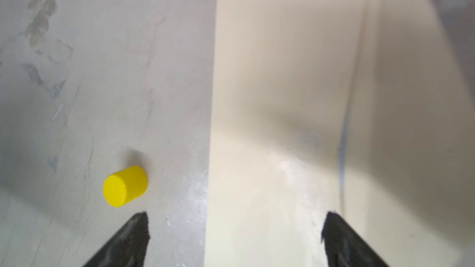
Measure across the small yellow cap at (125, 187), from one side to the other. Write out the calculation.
Real size ~ 2.4 cm
Edges: (117, 171), (132, 199)
Size in pixels = sqrt((132 - 117)**2 + (199 - 171)**2) = 32 px
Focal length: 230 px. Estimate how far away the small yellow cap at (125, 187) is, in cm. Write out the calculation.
Distance = focal length * real size / size in pixels = 230 * 2.4 / 32 = 17.2 cm
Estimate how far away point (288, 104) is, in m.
0.161
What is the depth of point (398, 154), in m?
0.140
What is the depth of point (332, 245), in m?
0.089
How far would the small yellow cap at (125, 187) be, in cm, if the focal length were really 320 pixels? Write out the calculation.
Distance = focal length * real size / size in pixels = 320 * 2.4 / 32 = 24.0 cm
